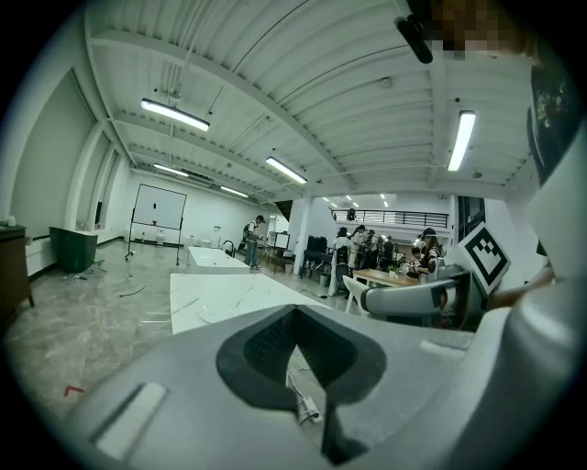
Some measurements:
Prompt: If I'm looking through this camera, how far away is the spot at pixel column 355, row 183? Reply in plain English.
Response: The image puts the spot at pixel column 355, row 183 at a depth of 11.4 feet.

Prompt: depth check: the spot at pixel column 255, row 117 vs the spot at pixel column 251, row 189, which is farther
Reply in plain English.
Response: Comparing the spot at pixel column 255, row 117 with the spot at pixel column 251, row 189, the object at greater depth is the spot at pixel column 251, row 189.

Prompt: Depth to the spot at pixel column 179, row 188, please. Reply in plain English.
Response: The range from the camera to the spot at pixel column 179, row 188 is 13.4 feet.

